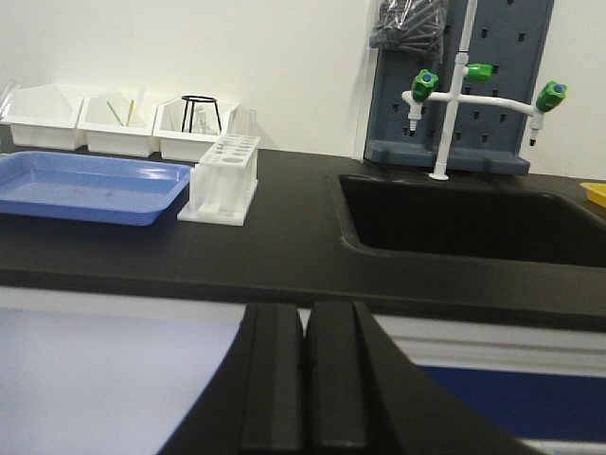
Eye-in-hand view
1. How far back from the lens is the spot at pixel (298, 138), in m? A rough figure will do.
Around 1.25 metres.
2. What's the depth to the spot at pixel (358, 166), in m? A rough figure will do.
1.16 metres.
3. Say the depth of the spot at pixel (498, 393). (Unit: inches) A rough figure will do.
Looks like 25 inches.
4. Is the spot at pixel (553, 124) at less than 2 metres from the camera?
yes
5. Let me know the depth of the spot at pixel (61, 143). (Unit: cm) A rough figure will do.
Its depth is about 103 centimetres.
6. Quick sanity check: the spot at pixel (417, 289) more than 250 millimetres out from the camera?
yes
